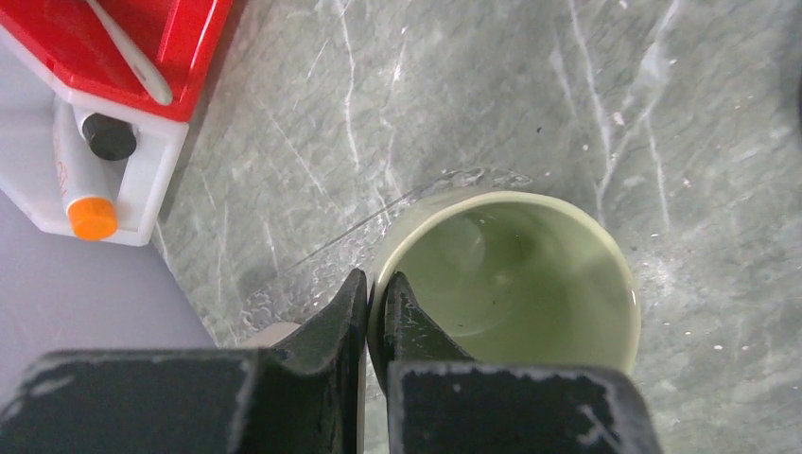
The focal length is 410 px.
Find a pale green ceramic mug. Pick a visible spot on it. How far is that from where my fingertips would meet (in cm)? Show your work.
Where the fingertips would meet: pixel (383, 277), depth ≈ 14.9 cm
Pale green ceramic mug: pixel (511, 262), depth ≈ 19.4 cm
Ahead = object depth - fingertip depth = 19.4 - 14.9 = 4.5 cm
Right of the fingertips ≈ 5.9 cm
Down from the fingertips ≈ -0.2 cm
Distance = √(ahead² + right² + down²) = √(4.5² + 5.9² + (-0.2)²) = 7.4 cm
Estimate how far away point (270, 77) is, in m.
0.276
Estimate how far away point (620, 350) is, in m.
0.133
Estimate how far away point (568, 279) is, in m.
0.159
